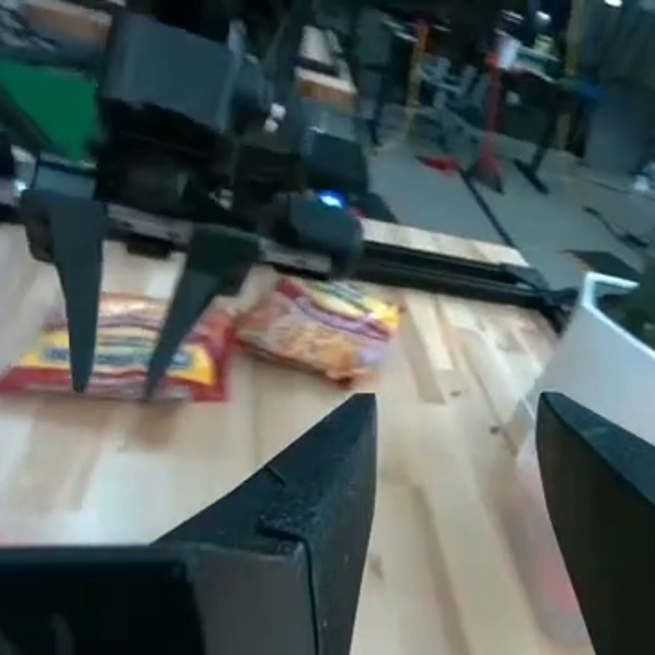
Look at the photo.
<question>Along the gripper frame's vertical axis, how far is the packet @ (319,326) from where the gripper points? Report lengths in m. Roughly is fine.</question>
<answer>0.12 m down.</answer>
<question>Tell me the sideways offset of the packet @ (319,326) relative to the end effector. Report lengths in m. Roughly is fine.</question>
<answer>0.09 m to the left.</answer>
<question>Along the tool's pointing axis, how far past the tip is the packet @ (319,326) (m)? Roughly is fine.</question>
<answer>~0.37 m.</answer>
